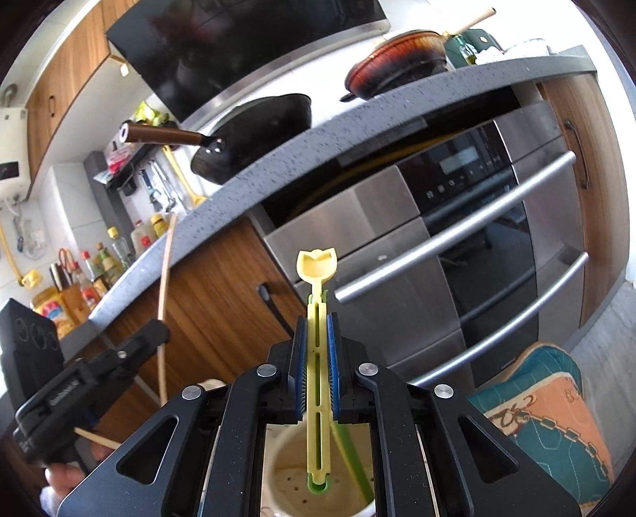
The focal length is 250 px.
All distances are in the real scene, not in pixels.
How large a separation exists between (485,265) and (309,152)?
0.312m

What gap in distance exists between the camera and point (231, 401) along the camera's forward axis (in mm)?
62

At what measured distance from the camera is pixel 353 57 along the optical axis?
67.6 cm

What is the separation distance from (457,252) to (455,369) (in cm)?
19.3

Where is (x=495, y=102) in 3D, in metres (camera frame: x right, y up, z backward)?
(0.343, 0.308, -0.300)

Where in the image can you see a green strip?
[352,465]

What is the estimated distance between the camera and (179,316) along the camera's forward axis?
36.1 centimetres

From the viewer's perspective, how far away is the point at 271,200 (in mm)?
334

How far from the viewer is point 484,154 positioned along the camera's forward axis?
27.3cm

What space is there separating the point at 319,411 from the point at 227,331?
0.309 metres

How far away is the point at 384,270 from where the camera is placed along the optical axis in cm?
28.6

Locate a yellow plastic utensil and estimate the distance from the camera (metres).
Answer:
[317,358], 0.112 metres

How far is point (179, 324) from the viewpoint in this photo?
0.366m

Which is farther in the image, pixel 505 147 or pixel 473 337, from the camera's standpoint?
pixel 473 337

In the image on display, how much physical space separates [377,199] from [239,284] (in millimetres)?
224

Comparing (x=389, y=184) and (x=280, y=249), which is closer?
(x=389, y=184)

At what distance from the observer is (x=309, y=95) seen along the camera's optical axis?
73.2 centimetres

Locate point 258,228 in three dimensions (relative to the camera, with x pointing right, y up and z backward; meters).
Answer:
(-0.081, 0.047, -0.324)

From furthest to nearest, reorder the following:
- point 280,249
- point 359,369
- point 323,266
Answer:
point 280,249 → point 323,266 → point 359,369
